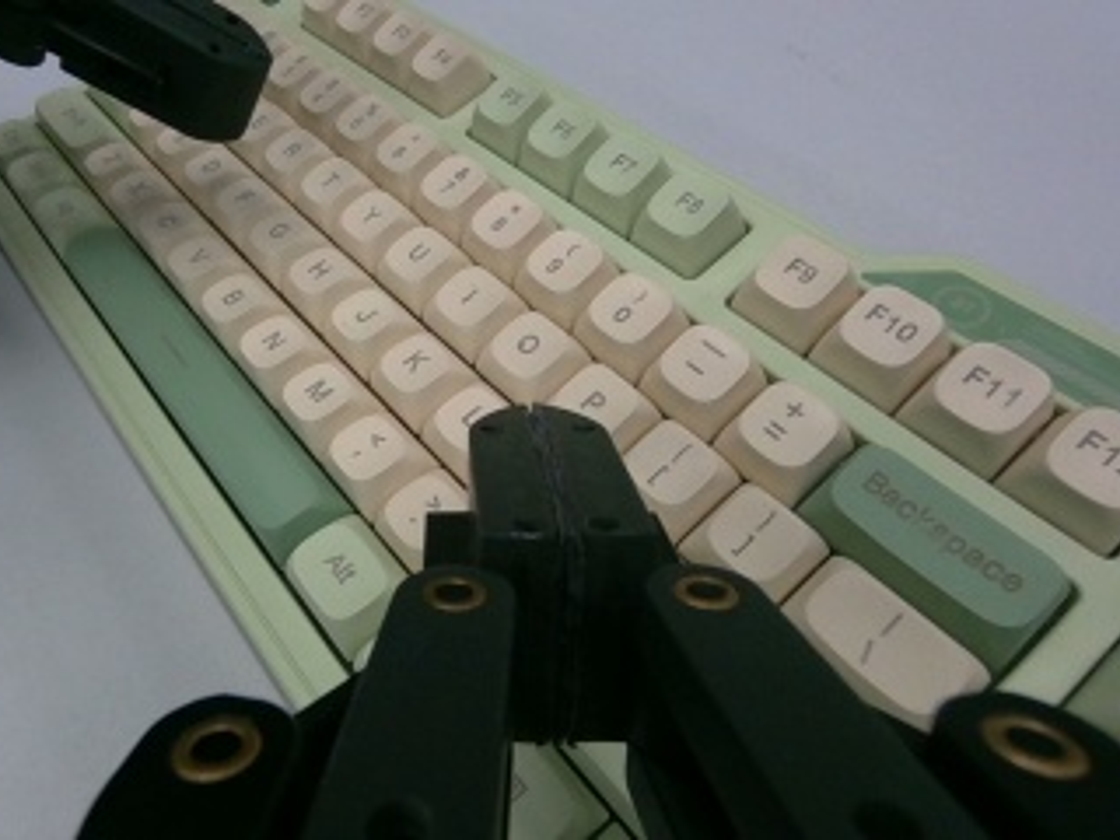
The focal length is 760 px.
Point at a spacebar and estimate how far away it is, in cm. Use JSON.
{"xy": [288, 498], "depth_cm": 14.8}
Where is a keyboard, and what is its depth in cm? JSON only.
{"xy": [446, 253], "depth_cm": 17.2}
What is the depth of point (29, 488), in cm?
19.4
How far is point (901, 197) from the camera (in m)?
0.201
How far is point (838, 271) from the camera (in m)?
0.142
